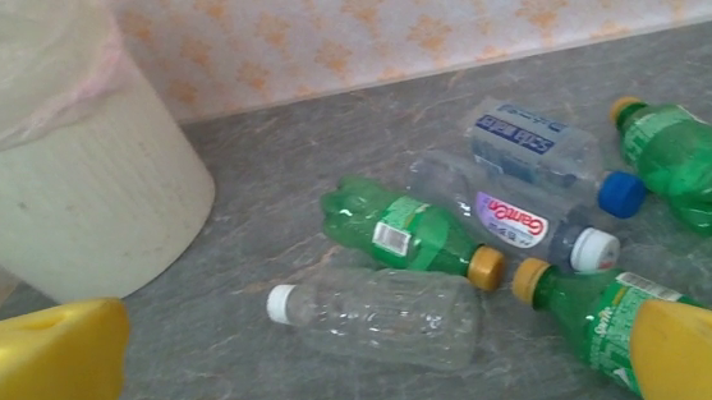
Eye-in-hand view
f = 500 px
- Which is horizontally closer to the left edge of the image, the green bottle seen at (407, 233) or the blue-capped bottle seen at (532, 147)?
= the green bottle
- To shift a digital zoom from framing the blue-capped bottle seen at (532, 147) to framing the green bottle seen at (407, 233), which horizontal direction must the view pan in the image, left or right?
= left
